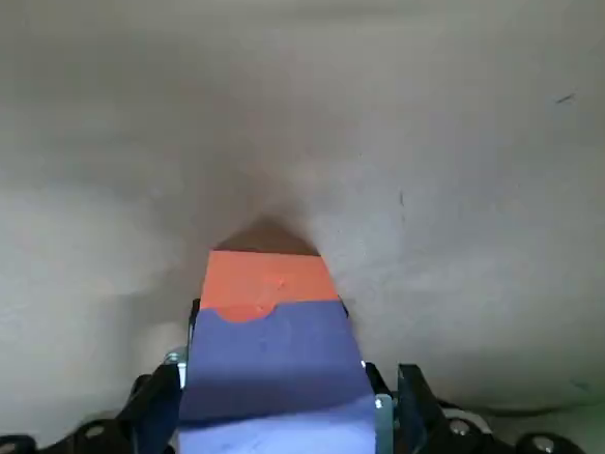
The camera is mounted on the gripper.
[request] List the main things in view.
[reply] Orange piece, purple piece, black gripper parts, pale surface
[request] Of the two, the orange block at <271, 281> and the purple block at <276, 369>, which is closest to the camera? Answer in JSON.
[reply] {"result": "purple block"}
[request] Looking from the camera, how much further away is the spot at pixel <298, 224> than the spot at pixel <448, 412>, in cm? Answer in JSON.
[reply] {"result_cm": 11.1}
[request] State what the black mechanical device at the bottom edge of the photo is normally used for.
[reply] Gripping and holding objects
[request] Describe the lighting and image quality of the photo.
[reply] The lighting is dim and uneven with soft shadows, and the image looks slightly soft.
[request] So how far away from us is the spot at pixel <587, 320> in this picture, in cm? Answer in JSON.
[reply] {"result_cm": 26.5}
